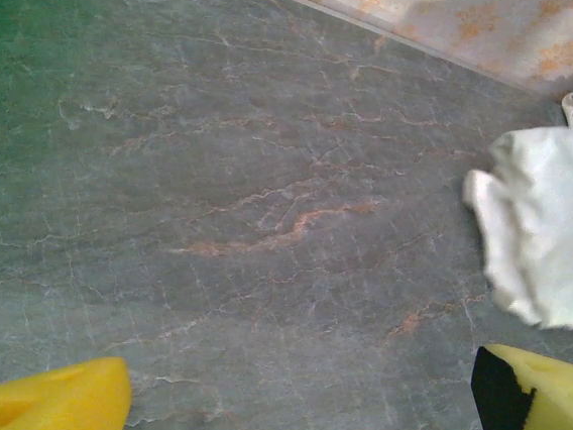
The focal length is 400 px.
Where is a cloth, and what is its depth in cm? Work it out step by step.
Location: (547, 206)
Opposite edges: (542, 128), (542, 327)
Apparent span = 327 − 128 = 199 px
True span ≈ 18.1 cm
Depth = focal length × true span ÷ apparent span = 400 × 18.1 ÷ 199 = 36.4 cm
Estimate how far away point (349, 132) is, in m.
0.372
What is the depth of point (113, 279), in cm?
23.8
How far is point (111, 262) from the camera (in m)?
0.242
